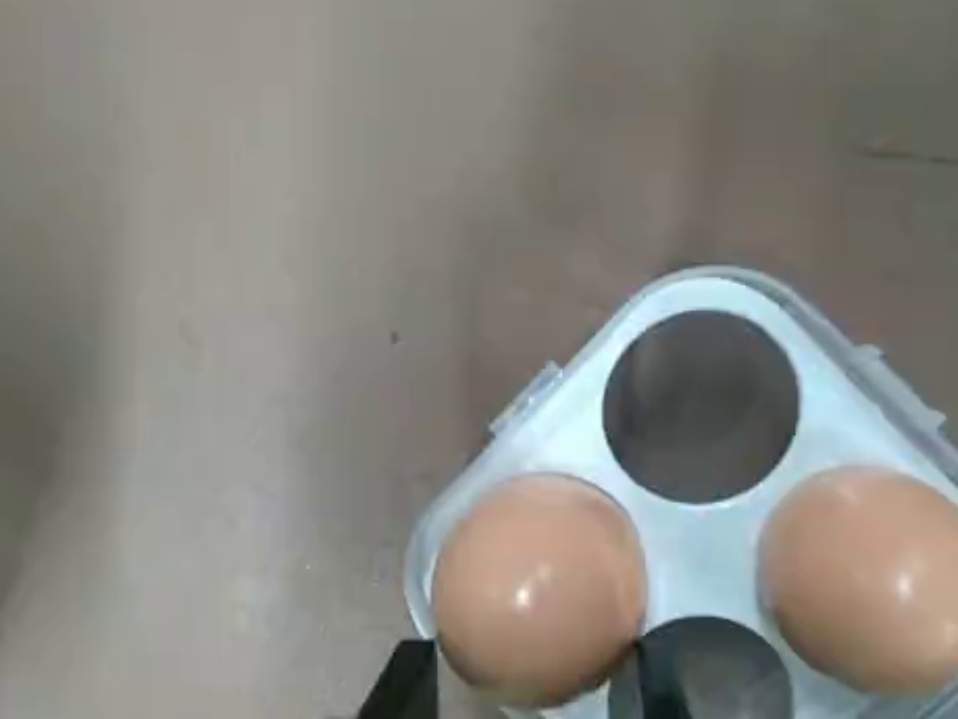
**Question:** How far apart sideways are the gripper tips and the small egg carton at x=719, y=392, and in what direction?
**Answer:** Right: 4.0 centimetres.

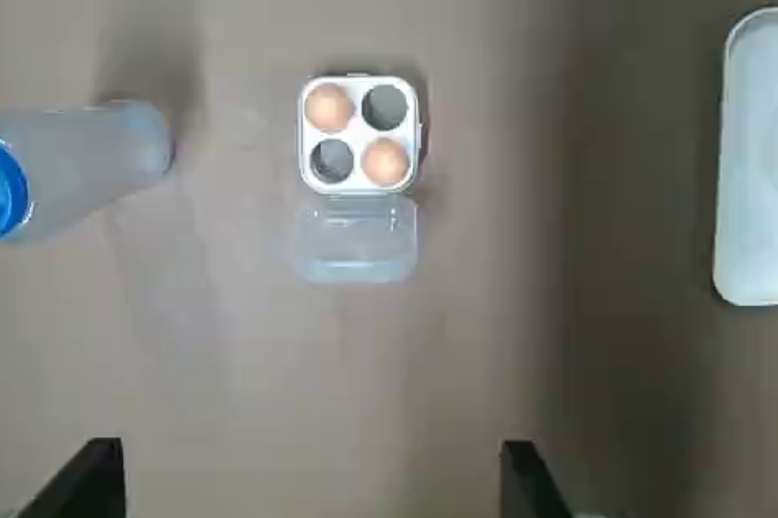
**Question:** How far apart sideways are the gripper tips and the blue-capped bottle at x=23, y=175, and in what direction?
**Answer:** Left: 19.1 centimetres.

